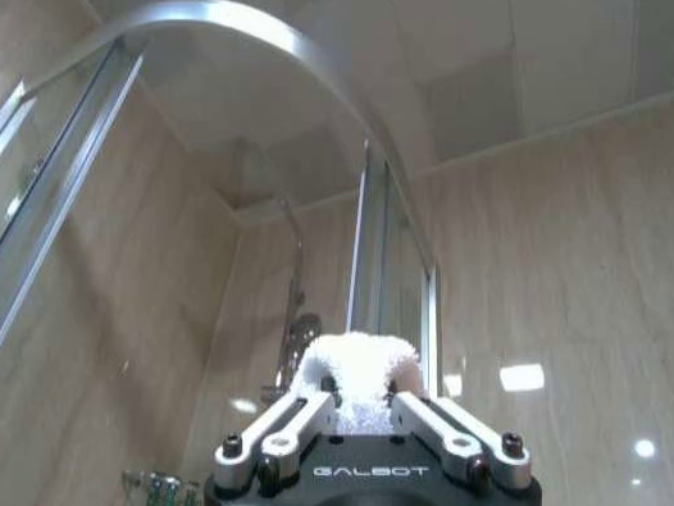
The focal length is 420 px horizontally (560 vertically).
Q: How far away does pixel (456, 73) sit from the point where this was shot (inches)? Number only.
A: 49.9
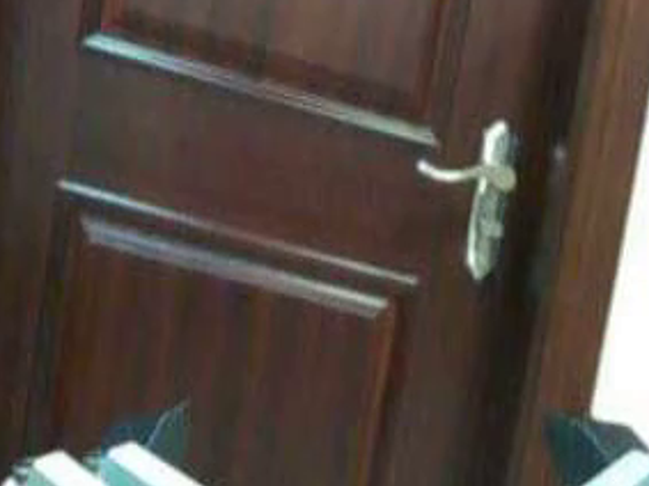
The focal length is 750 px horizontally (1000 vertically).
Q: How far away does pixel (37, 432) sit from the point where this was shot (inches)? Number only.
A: 36.1
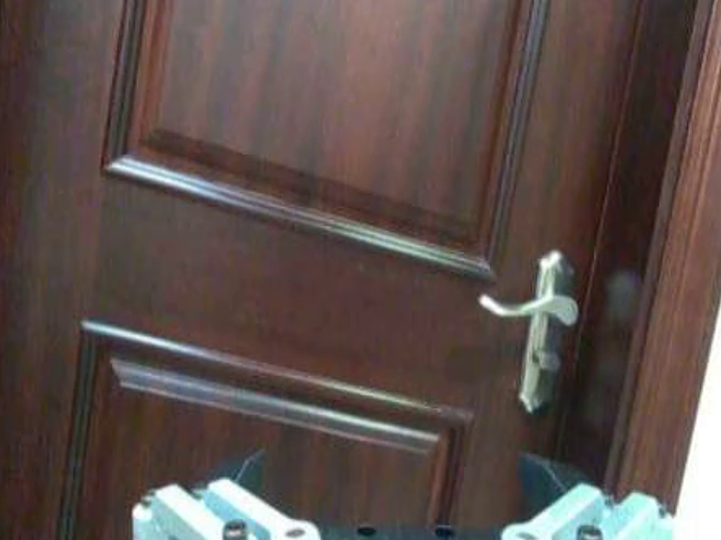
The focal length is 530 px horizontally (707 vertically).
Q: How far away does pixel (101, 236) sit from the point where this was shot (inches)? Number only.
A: 22.1
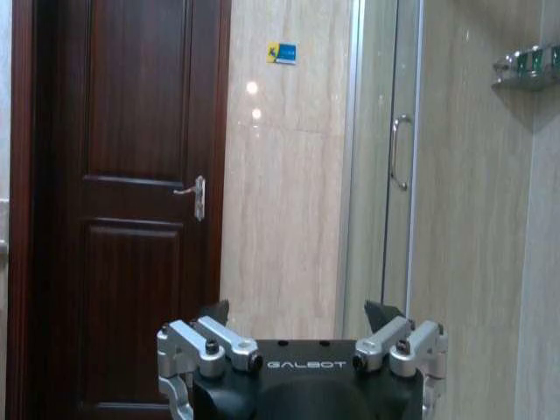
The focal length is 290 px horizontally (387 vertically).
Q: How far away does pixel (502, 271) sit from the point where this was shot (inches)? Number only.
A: 50.2
